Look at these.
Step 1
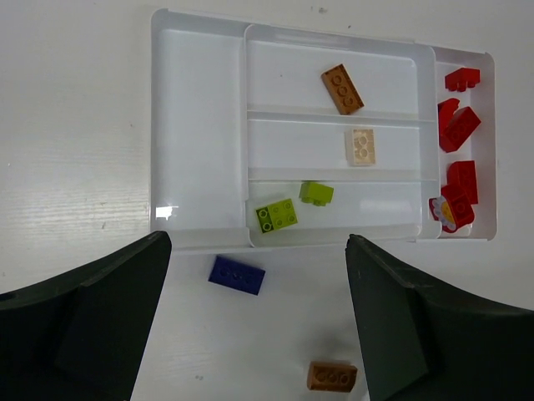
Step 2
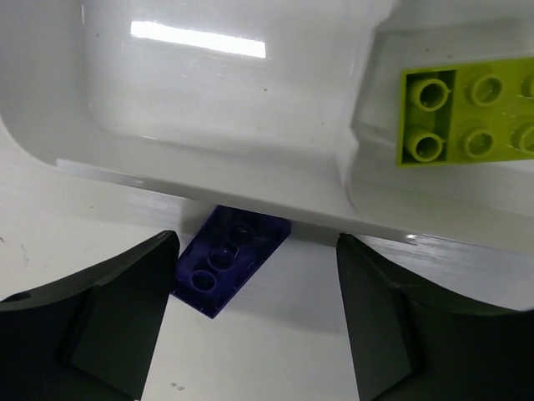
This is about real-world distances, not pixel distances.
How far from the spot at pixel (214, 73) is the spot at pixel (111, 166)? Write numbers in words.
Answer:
Fifty-three millimetres
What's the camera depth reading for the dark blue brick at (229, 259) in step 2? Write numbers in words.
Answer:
One hundred forty-two millimetres
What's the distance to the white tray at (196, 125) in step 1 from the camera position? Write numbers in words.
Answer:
Three hundred ninety-six millimetres
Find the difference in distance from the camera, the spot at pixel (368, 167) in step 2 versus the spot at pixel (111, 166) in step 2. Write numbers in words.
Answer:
Twenty-six millimetres
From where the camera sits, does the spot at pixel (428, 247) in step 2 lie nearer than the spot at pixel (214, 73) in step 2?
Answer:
No
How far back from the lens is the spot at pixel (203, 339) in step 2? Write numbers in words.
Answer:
One hundred eighty-six millimetres
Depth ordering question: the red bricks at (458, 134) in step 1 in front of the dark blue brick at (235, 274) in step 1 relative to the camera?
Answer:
No
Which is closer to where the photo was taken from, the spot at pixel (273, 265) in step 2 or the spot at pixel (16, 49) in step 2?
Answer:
The spot at pixel (16, 49) in step 2
